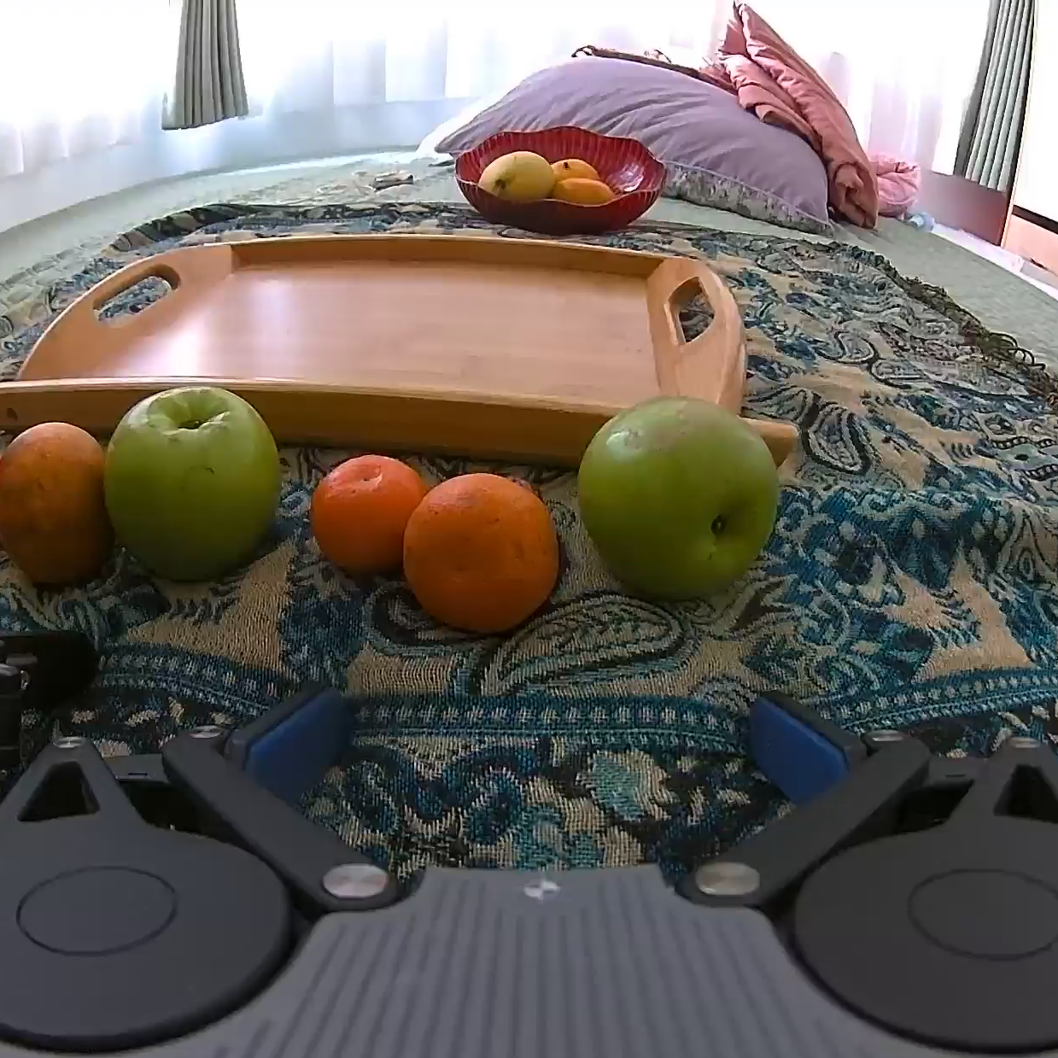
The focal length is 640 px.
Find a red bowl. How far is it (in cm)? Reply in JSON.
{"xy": [625, 163], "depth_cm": 60.2}
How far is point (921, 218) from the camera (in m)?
1.114
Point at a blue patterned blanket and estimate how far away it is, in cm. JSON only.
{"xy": [976, 568], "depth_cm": 18.7}
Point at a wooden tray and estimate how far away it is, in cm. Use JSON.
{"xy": [445, 344], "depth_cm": 29.2}
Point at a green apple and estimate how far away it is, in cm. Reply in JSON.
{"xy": [677, 476], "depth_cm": 15.6}
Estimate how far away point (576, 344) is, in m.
0.298
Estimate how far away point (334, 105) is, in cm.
140.7
